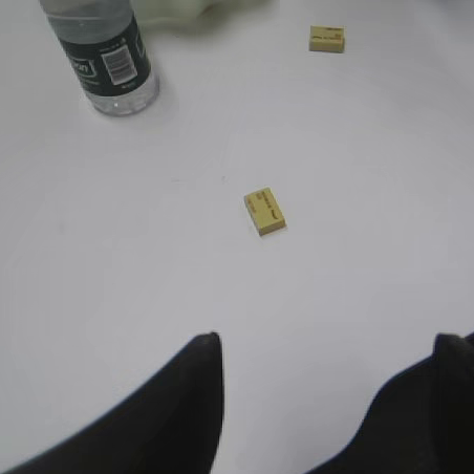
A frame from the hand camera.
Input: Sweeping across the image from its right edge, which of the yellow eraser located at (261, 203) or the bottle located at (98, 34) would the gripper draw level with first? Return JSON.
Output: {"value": "the yellow eraser"}
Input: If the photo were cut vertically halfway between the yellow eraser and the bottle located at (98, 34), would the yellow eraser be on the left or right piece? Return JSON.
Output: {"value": "right"}
